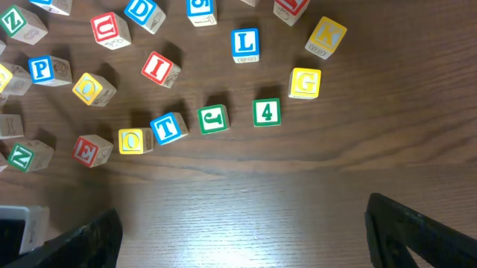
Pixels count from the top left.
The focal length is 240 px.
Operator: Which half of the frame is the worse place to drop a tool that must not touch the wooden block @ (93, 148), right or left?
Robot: Left
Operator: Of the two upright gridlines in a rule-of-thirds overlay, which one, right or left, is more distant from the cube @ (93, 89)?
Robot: Right
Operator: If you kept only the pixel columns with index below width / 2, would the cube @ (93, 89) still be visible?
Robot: Yes
